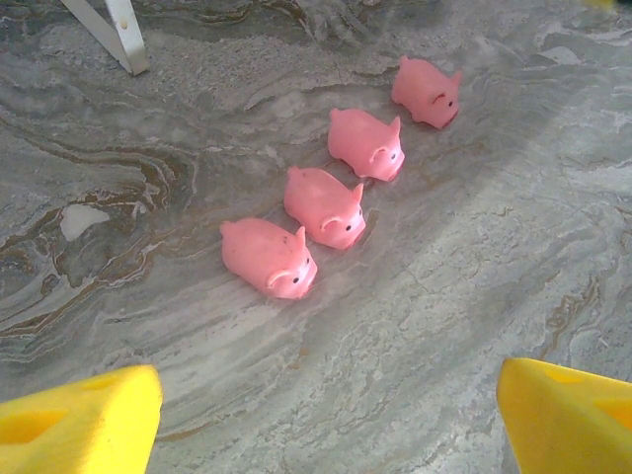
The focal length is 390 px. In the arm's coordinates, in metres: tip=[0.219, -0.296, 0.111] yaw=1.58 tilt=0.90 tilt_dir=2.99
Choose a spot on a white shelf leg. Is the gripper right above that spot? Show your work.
White shelf leg: at (121, 39)
Where the gripper would land: (285, 399)
Offset right in the picture ≈ -0.096 m
Offset up in the picture ≈ 0.171 m
Picture right, in the arm's axes = (cos(yaw), sin(yaw)) = (cos(1.58), sin(1.58)) = (-0.009, 1.000)
Picture up, in the arm's axes = (-sin(yaw), cos(yaw)) = (-1.000, -0.009)
Move = offset right · picture right + offset up · picture up = -0.096 · (-0.009, 1.000) + 0.171 · (-1.000, -0.009) = (-0.170, -0.098) m
New position = tip + move = (0.219, -0.296) + (-0.170, -0.098) = (0.049, -0.394) m
Distance to move = √((-0.170)² + (-0.098)²) = 0.196 m
Lined up (within 0.02 m)? 0.196 ≥ 0.02, so no
